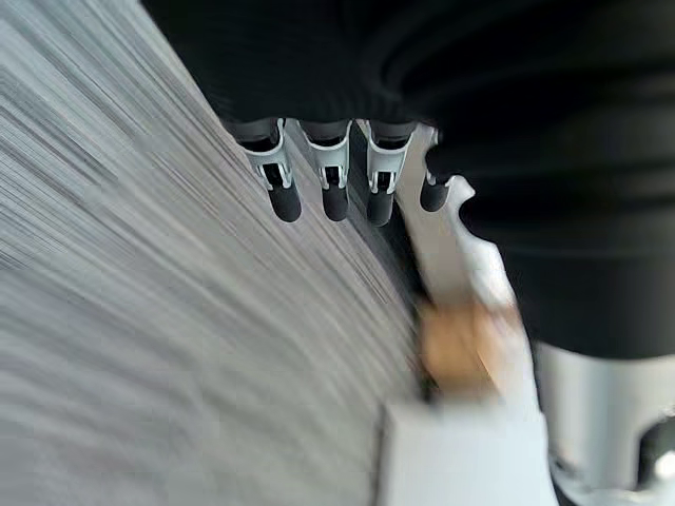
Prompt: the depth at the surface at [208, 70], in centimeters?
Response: Its depth is about 8.3 cm.

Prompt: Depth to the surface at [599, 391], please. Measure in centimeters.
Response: Around 7.6 cm.

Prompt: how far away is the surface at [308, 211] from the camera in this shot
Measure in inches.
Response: Looks like 33.1 in.

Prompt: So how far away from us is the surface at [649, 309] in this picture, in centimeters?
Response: About 6.1 cm from the camera.

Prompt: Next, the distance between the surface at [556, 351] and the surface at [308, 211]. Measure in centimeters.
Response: Roughly 79.3 cm.

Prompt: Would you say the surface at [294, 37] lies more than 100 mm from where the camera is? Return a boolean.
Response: False

